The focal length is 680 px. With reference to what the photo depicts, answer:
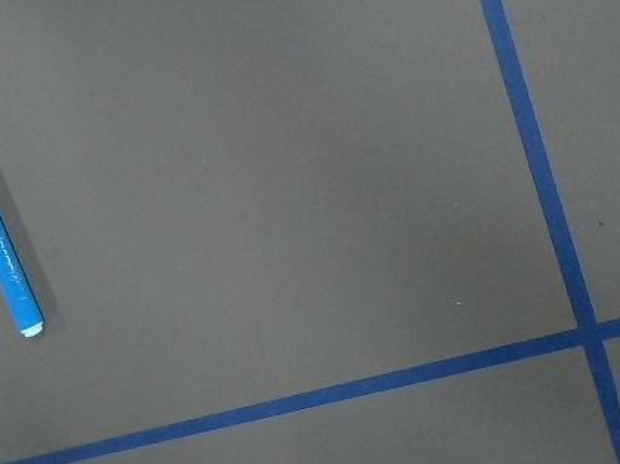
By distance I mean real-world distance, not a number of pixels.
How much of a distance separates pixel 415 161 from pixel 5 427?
319mm

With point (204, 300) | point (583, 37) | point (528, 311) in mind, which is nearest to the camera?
point (583, 37)

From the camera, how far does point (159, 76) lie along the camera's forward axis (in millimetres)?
389

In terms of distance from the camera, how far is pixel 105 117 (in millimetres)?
398

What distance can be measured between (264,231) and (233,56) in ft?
0.335

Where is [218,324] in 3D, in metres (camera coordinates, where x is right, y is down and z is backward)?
(-0.056, 0.056, -0.415)

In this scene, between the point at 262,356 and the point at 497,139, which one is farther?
the point at 262,356

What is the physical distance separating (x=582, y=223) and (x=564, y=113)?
0.195 feet

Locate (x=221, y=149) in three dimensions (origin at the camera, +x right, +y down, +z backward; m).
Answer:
(-0.052, -0.048, -0.392)

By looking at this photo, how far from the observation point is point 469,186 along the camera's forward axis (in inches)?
14.83

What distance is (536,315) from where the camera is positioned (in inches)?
15.20

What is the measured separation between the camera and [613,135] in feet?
1.185

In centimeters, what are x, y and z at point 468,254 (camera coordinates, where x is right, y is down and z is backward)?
(8.7, 1.2, -38.5)

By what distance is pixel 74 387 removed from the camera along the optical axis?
43.8 cm

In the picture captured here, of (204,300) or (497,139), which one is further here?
(204,300)

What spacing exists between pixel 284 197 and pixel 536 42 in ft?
0.516

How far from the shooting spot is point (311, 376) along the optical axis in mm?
412

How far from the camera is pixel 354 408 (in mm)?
413

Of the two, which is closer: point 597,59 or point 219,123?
point 597,59

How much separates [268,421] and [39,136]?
22.4cm

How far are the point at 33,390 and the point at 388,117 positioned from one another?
11.32 inches

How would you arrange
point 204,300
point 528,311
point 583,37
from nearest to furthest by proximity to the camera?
point 583,37, point 528,311, point 204,300

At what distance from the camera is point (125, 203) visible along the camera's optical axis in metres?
0.408
